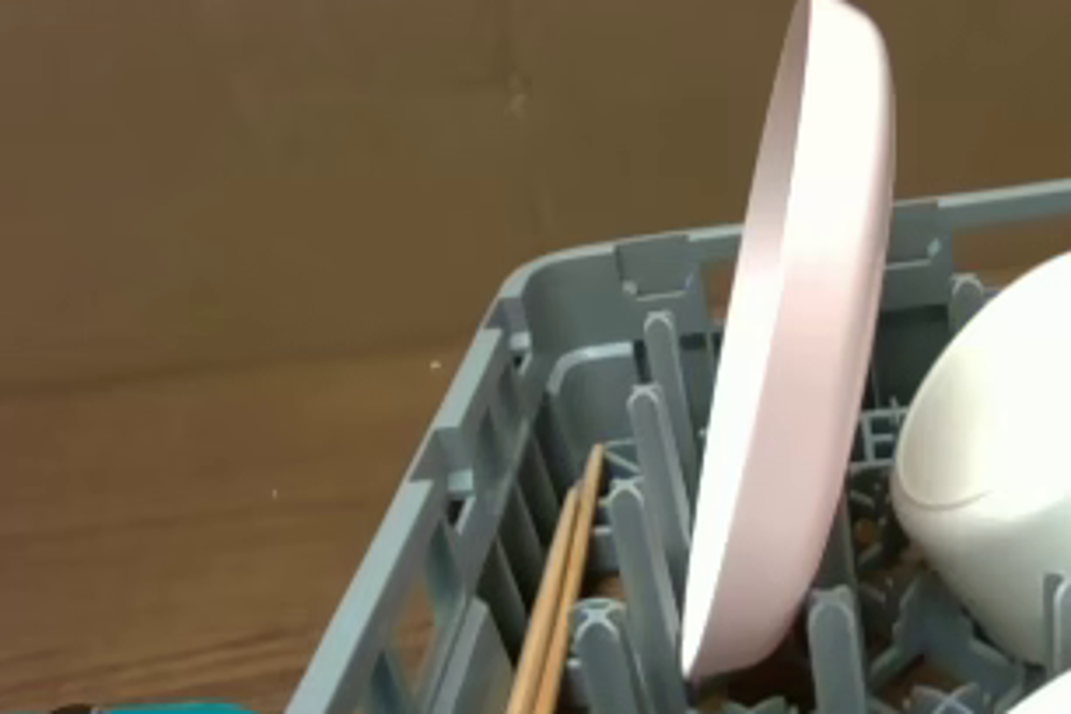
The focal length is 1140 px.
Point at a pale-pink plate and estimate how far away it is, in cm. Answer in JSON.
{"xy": [817, 222], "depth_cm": 22.2}
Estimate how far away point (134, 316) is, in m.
0.679
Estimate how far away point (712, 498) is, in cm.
35.8
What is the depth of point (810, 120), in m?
0.229
